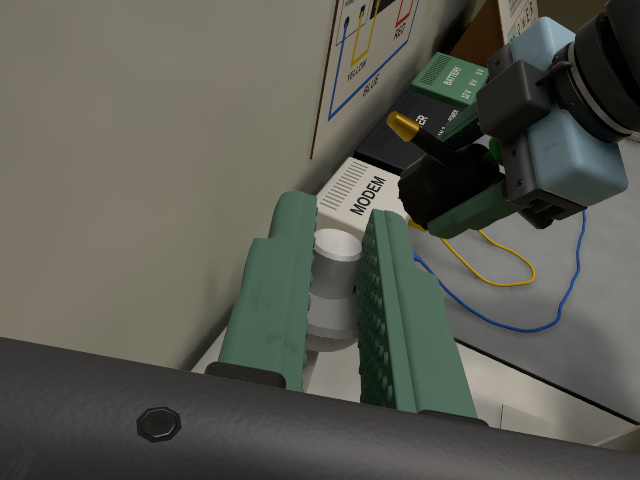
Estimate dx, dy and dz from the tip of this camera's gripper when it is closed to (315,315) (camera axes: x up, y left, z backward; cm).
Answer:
(-2.2, 0.6, 1.5)

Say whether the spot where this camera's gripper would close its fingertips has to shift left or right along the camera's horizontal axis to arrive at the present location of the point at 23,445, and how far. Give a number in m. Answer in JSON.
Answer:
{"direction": "left", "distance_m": 0.034}

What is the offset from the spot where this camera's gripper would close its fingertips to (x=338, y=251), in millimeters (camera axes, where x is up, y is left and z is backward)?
(-6, 0, 12)

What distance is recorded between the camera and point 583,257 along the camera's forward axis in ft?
2.496

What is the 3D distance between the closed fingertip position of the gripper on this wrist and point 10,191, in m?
0.182

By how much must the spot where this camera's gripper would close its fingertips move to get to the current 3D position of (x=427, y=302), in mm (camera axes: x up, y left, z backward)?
(-16, -18, 41)

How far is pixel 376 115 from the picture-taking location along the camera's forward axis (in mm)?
896

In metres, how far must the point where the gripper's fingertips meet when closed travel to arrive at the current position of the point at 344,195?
0.498

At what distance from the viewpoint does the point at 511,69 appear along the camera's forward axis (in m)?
0.303

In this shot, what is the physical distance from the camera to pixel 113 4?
261mm

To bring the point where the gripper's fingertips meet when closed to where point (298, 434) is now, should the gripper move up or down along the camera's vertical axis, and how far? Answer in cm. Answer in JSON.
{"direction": "down", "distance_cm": 2.5}

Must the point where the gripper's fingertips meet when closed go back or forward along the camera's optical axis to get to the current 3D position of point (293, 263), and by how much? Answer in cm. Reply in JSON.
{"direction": "back", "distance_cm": 4.0}

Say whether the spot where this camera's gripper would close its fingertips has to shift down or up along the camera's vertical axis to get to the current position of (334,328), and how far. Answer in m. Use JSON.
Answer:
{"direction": "down", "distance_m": 0.025}

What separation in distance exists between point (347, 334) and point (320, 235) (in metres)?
0.028

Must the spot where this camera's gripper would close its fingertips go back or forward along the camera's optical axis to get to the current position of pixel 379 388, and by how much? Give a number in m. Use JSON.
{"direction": "back", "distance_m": 0.057}

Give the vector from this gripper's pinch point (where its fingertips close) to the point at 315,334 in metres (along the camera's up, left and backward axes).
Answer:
(-0.027, 0.006, 0.017)

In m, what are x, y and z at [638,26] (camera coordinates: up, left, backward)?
(0.105, -0.157, -0.258)

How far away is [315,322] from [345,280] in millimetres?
15

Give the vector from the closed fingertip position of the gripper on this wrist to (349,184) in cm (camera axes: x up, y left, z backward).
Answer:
(6.8, -3.3, -51.2)
